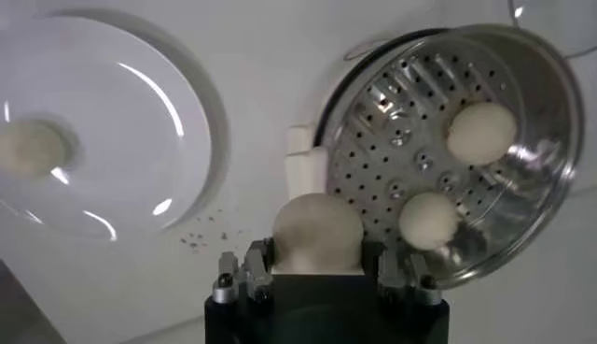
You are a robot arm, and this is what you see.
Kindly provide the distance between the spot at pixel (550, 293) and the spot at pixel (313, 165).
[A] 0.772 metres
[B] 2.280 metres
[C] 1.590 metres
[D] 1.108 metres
A
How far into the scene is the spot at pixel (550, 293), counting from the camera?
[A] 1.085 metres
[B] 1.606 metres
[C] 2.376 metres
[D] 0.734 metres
D
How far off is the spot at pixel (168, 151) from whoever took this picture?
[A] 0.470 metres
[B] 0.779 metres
A
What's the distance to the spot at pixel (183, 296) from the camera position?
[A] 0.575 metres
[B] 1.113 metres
A
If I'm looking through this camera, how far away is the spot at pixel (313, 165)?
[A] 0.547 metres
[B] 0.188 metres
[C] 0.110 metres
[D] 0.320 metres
D
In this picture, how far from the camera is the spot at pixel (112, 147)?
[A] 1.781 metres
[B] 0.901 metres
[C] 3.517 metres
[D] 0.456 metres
D
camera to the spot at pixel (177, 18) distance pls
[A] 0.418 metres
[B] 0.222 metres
A
